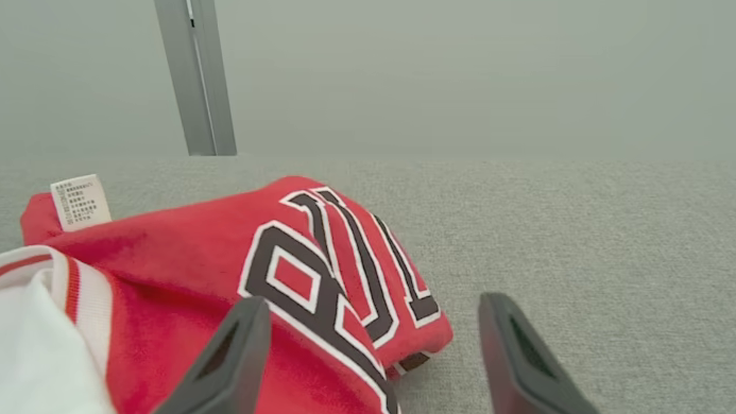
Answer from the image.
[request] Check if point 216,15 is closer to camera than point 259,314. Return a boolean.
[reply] false
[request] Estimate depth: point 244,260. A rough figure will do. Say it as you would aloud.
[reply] one hundred fifty-five millimetres
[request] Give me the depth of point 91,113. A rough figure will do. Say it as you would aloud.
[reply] seven hundred thirty-seven millimetres
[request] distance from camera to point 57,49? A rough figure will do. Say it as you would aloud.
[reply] six hundred ninety-eight millimetres
